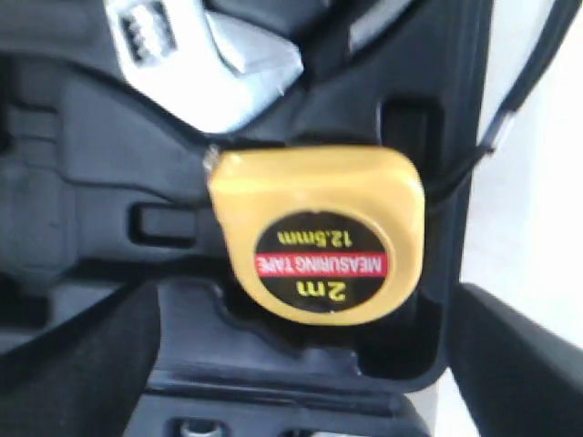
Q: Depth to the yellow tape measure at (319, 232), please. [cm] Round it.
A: 13 cm
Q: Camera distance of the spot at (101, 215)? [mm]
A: 161 mm
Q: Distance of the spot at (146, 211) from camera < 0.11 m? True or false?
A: false
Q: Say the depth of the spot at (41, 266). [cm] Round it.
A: 17 cm
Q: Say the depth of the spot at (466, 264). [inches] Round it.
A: 6 in
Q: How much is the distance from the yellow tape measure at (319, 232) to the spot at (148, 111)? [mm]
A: 64 mm
